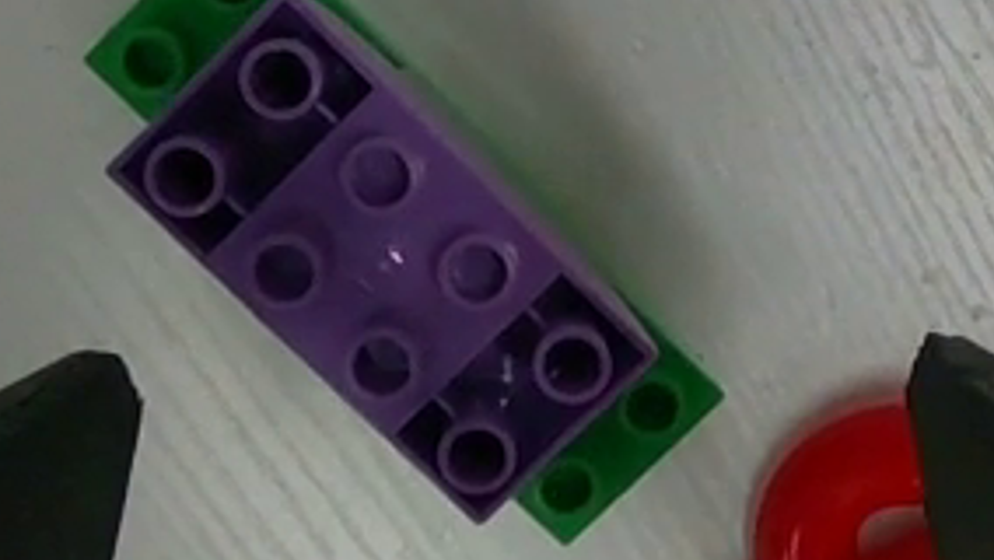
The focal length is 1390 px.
Query: To drag the purple brick at (306, 176) toward the middle of the image, which side of it do you hold, left or right?
Result: Right
Query: In a left-to-right mirrored copy of this picture, which half holds the purple brick at (306, 176): left or right?
Result: Right
